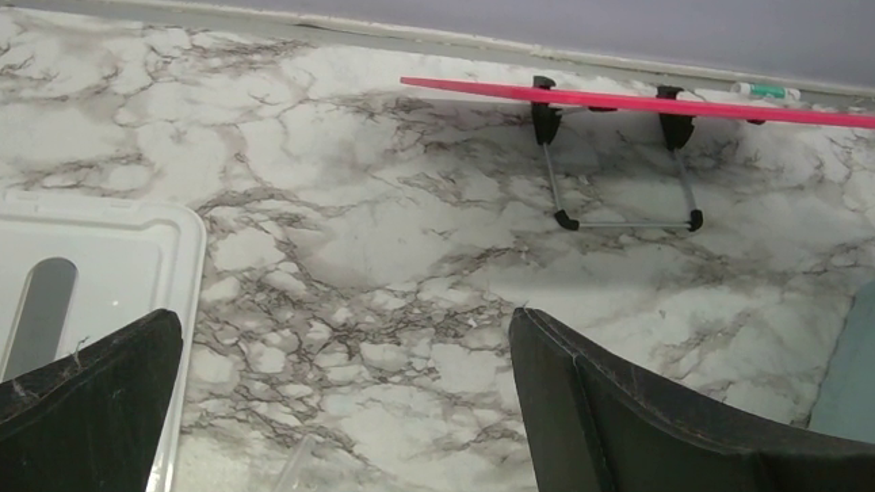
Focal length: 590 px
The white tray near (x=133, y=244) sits 0.37 m from the gripper's fingertips.
